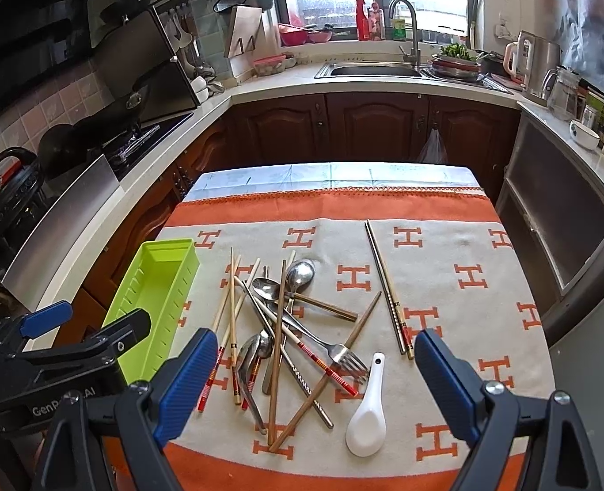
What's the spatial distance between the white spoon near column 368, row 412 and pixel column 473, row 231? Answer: 0.337 m
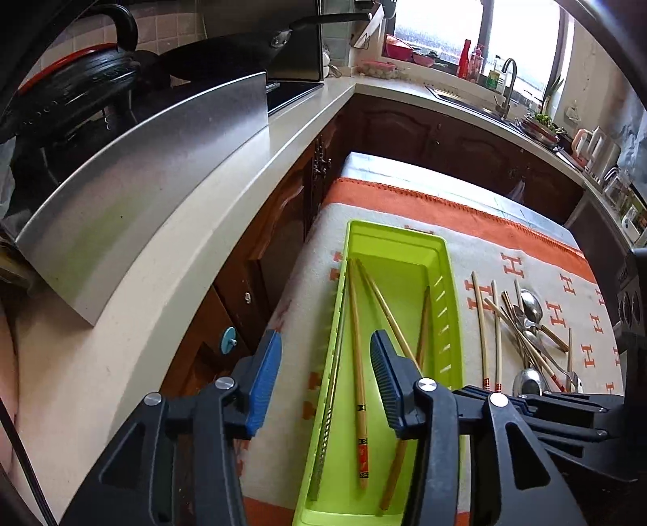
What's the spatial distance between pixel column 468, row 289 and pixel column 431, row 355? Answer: 0.114 m
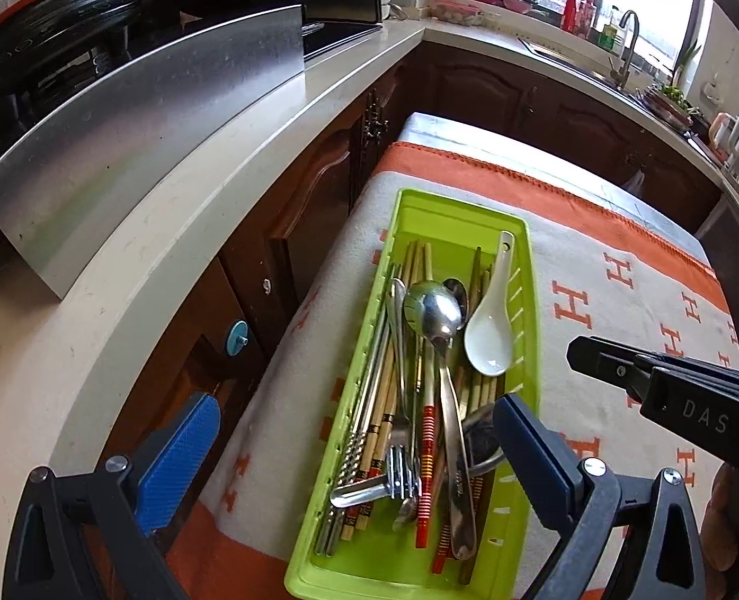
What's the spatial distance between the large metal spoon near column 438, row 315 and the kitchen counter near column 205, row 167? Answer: 0.193 m
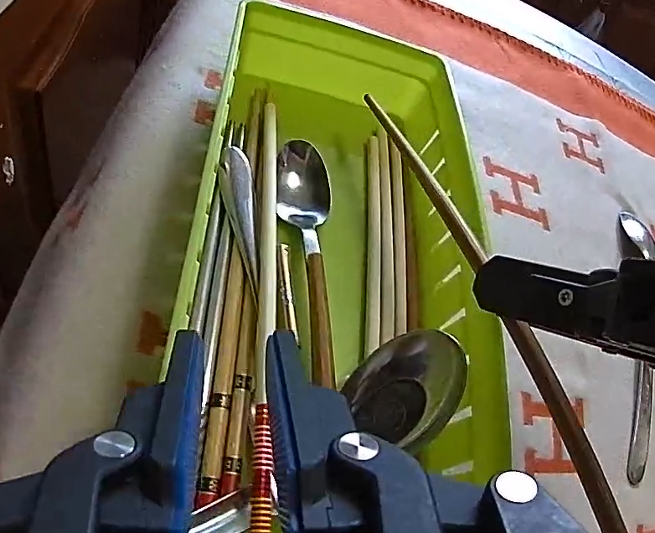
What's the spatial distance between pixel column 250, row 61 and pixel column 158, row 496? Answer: 0.244 m
